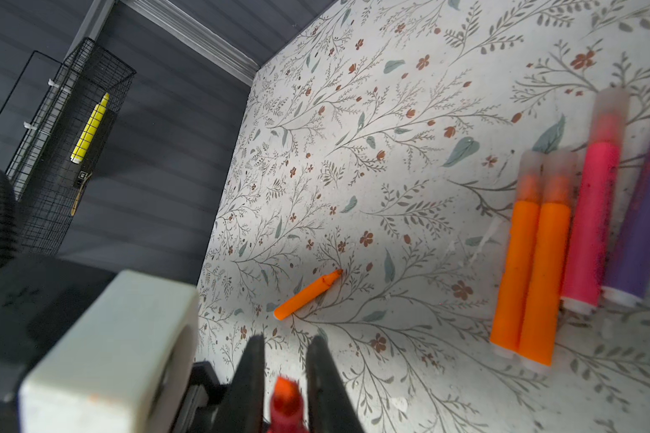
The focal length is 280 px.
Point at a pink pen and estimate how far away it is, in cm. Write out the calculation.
Position in the image: (594, 205)
Edges: (577, 312), (613, 87)
Span in pixels = sqrt((613 - 577)^2 + (312 - 87)^2) = 228 px
Real span ≈ 13.5 cm
Depth = focal length * real span / span in pixels = 280 * 13.5 / 228 = 16.6 cm
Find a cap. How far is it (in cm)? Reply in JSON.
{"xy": [611, 105], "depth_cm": 17.9}
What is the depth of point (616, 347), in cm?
15.4
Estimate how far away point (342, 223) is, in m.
0.347
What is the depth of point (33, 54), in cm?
55.3
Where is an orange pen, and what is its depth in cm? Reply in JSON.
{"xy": [538, 332], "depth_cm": 17.1}
